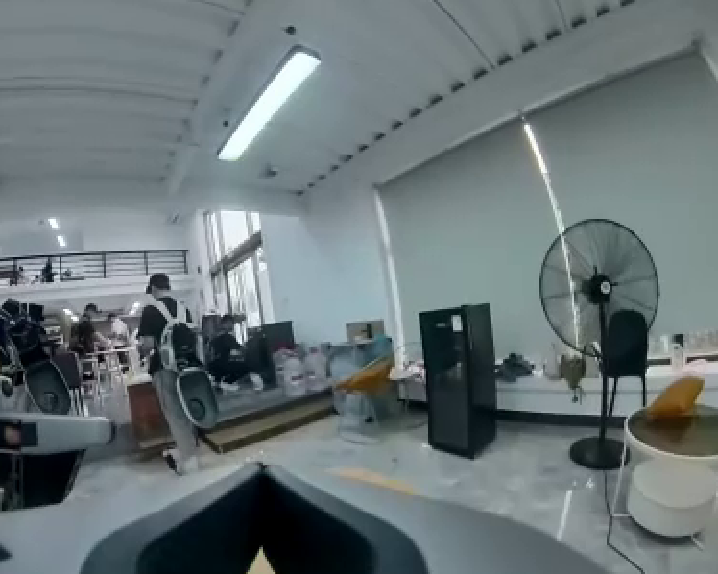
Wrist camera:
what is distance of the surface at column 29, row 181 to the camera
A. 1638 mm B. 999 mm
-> A
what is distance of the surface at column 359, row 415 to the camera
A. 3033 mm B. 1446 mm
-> A
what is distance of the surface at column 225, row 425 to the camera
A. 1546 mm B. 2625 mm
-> B
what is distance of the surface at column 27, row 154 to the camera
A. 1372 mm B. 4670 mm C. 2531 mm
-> A
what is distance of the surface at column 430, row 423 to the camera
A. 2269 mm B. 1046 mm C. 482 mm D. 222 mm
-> A
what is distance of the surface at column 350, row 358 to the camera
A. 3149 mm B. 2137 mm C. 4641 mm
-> A
